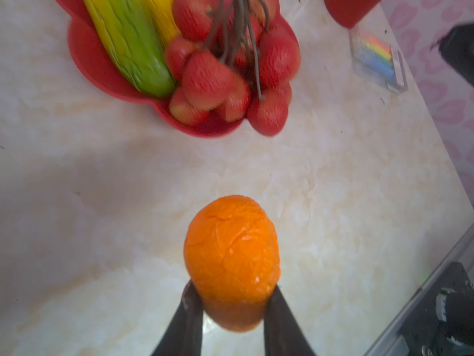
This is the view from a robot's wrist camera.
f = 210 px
Horizontally in the photo, is the path from the fruit bowl near (84, 55) to the orange ball near (232, 241) to the right or to the left?
Answer: right
Is the orange ball near (232, 241) over 1.6 cm across? True or false?
Answer: true
Which way in the image, up or down, should the robot move the orange ball near (232, 241) to put it at the fruit bowl near (84, 55)?
Answer: up
